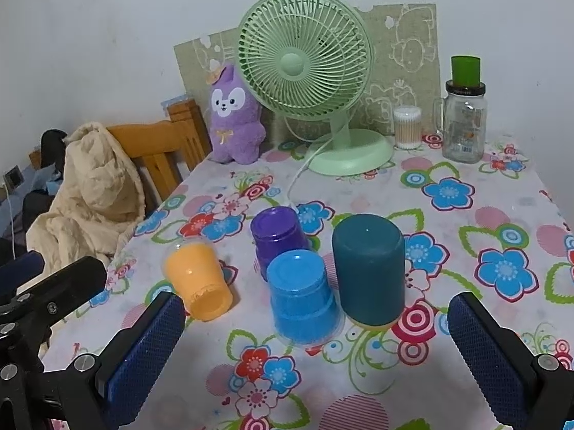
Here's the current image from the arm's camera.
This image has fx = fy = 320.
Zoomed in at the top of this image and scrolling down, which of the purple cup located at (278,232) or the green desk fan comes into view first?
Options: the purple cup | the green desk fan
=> the green desk fan
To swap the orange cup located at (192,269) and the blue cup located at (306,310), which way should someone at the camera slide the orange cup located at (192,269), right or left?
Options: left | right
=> right
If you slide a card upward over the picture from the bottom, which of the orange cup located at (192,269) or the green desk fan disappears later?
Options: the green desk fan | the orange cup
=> the green desk fan
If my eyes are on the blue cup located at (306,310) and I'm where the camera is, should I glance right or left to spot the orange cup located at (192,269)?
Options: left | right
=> left
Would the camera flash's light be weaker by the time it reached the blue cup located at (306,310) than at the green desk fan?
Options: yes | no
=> no
